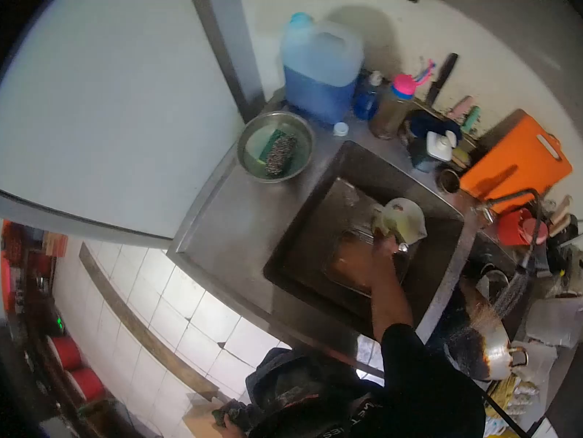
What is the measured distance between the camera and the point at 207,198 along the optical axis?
0.588 meters

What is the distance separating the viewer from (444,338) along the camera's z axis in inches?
18.41

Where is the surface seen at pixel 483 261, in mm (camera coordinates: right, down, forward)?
(739, 167, 613)

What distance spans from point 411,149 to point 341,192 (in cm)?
36.8

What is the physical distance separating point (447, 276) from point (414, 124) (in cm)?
45.0

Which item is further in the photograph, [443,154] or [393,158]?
[393,158]

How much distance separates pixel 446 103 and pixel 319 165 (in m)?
0.407

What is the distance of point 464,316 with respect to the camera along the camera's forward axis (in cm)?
44.7

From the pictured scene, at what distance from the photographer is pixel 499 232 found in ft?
1.573

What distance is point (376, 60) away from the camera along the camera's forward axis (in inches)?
20.15

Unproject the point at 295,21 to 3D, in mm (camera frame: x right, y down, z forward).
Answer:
(-5, -430, 346)

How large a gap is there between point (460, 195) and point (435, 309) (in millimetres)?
355

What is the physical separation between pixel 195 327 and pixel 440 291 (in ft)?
4.879

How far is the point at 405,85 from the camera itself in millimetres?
384

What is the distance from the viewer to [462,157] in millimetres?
494

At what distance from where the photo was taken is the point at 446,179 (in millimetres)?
543

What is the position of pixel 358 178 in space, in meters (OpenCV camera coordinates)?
(0.237, -0.146, 0.763)

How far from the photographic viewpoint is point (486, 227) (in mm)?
506

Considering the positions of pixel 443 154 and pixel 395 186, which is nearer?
pixel 443 154

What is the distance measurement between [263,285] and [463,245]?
59.9cm
